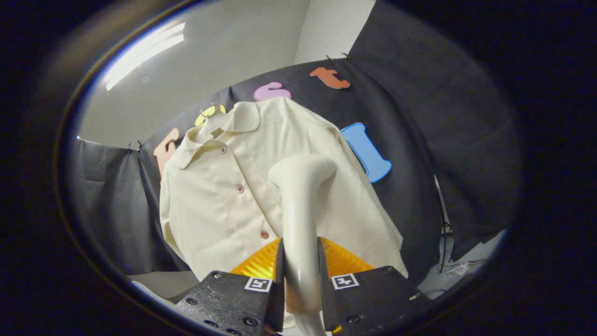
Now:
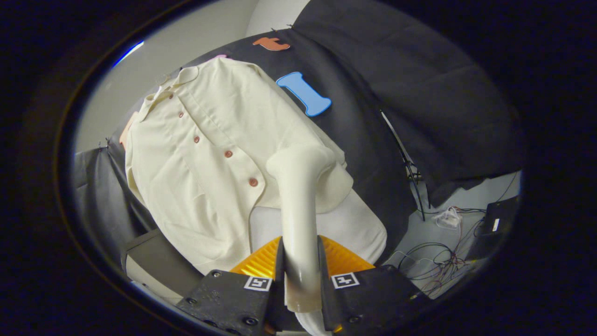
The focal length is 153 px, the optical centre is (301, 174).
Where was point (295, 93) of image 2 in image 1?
[357, 151]
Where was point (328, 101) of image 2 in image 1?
[389, 164]
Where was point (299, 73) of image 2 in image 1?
[362, 126]
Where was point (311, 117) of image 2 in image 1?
[371, 181]
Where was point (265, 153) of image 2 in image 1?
hidden
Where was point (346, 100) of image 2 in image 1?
[406, 162]
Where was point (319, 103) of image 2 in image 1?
[380, 167]
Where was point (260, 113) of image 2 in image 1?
[349, 215]
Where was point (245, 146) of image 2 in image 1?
hidden
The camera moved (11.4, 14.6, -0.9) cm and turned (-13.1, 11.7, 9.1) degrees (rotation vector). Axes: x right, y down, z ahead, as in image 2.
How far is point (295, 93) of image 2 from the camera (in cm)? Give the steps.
Same point in image 1: (357, 151)
Lens distortion: too large to triangulate
Depth: about 64.0 cm
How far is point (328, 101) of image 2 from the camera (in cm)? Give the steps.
Same point in image 1: (389, 164)
Lens distortion: too large to triangulate
Depth: about 65.5 cm
